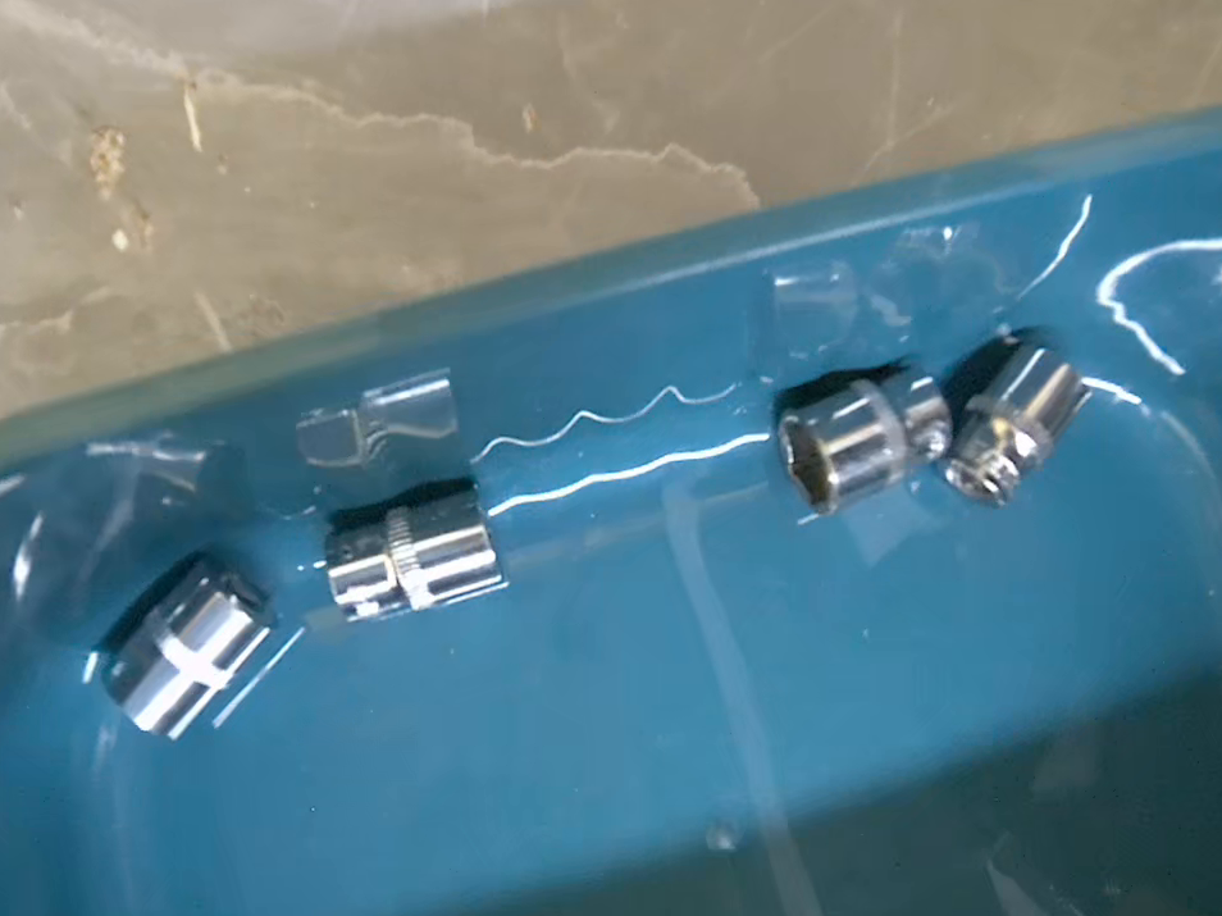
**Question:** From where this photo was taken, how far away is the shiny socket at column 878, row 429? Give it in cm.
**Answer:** 15.9 centimeters

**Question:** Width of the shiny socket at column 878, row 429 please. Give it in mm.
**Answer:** 20 millimeters

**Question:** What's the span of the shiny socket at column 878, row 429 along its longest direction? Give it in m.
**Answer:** 0.031 meters

